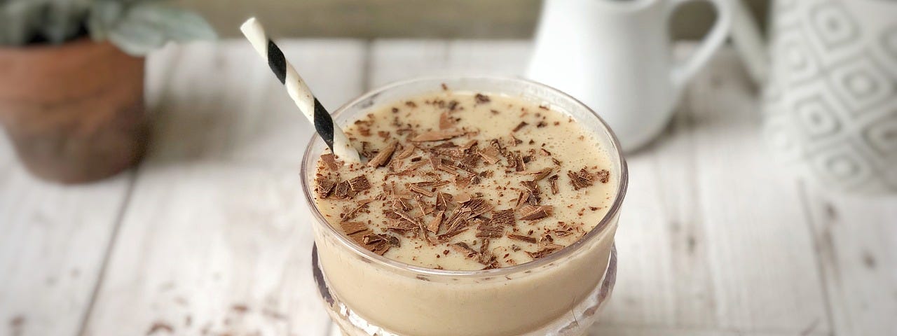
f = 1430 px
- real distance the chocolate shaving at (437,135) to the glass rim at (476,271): 2.5 in
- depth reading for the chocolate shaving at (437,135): 16.2 in
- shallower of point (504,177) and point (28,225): Point (504,177)
